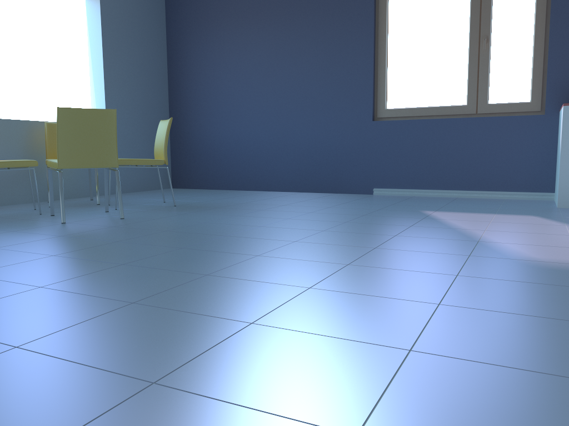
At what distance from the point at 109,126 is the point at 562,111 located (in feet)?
10.5

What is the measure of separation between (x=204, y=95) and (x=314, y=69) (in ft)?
4.47

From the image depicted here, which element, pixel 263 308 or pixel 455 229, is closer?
pixel 263 308

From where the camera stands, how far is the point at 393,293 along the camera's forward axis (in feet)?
4.81

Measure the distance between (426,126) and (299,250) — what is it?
9.44 feet

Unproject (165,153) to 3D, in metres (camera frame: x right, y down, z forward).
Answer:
(-0.93, -0.47, 3.85)

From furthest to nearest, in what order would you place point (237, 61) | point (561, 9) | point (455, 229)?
1. point (237, 61)
2. point (561, 9)
3. point (455, 229)

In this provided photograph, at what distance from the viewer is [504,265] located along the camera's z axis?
5.90 ft

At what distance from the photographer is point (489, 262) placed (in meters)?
1.86

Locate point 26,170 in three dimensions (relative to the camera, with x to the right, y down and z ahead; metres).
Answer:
(-2.22, -0.37, 4.24)

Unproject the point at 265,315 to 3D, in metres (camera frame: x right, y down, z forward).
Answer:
(-0.05, 0.27, 1.28)

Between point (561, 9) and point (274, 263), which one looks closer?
point (274, 263)

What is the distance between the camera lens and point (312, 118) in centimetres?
503

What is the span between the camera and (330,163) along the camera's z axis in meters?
5.00

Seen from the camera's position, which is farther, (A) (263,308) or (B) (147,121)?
(B) (147,121)

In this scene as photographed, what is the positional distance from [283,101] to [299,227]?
2.71m

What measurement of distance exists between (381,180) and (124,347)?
13.0 ft

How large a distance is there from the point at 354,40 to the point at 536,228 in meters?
2.81

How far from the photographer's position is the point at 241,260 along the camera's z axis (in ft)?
6.33

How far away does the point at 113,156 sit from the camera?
10.4 feet

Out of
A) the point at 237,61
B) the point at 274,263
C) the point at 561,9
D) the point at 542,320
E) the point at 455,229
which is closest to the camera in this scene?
the point at 542,320

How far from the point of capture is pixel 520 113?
4227 millimetres

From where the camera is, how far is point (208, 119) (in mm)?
5604
